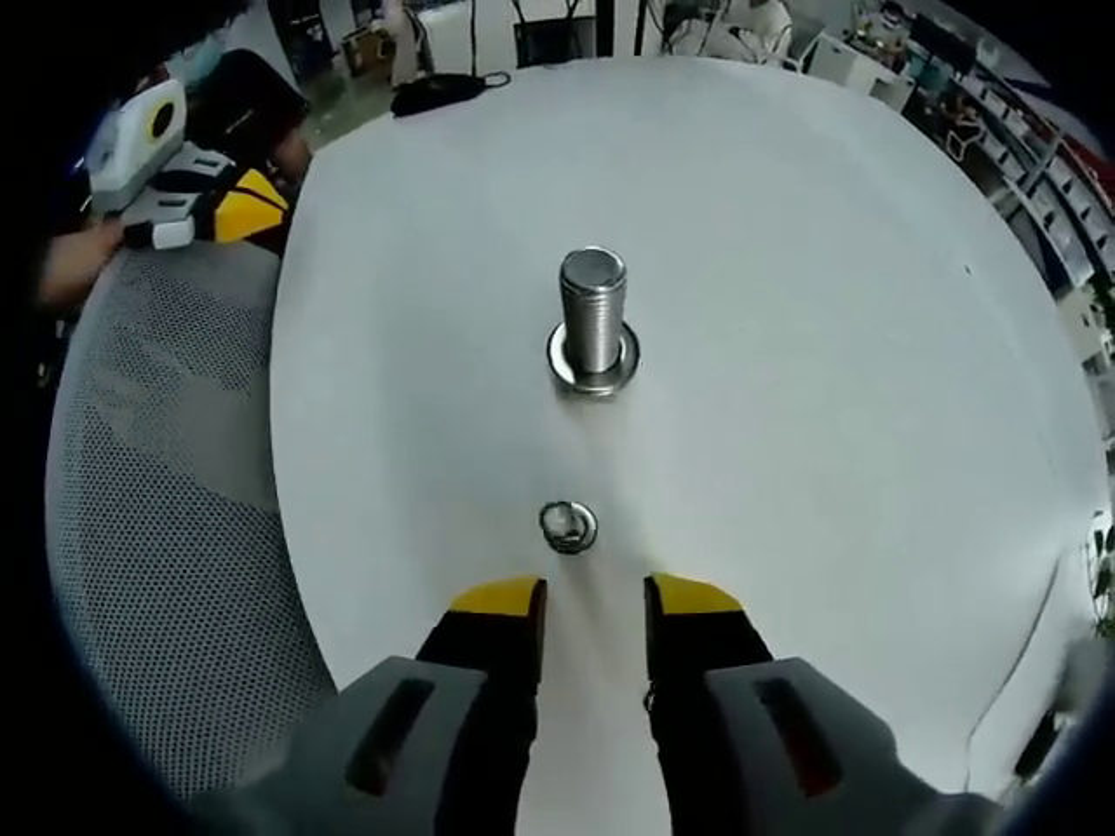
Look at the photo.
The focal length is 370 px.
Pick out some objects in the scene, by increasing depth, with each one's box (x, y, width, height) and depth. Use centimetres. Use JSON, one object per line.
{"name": "silver metal bolt", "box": [559, 247, 68, 127], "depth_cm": 9.7}
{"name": "silver metal bolt", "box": [538, 502, 60, 52], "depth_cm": 13.9}

